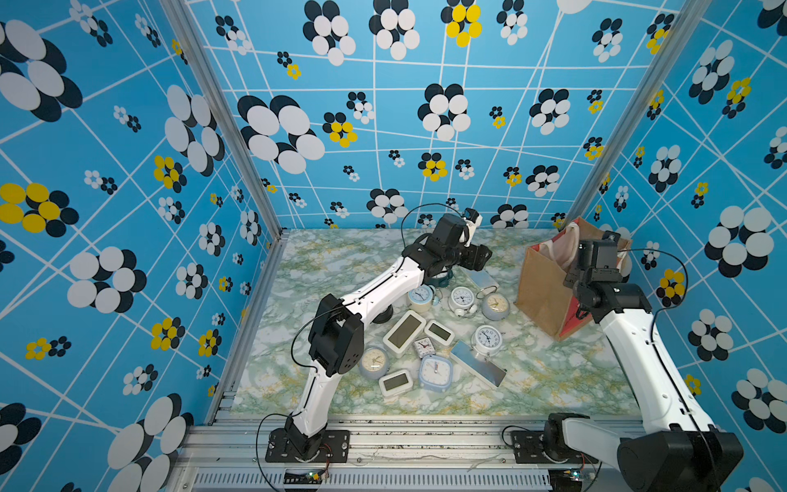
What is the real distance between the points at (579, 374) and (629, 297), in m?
0.47
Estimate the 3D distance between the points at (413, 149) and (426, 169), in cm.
8.9
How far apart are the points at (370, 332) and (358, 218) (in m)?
0.49
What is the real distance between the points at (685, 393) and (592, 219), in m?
0.81
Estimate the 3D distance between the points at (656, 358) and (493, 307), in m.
0.52
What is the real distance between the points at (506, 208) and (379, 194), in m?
0.50
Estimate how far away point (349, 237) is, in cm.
121.9
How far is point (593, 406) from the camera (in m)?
0.81
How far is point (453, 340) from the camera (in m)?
0.92
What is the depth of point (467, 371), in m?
0.87
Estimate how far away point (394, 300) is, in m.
0.61
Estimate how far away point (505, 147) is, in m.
0.98
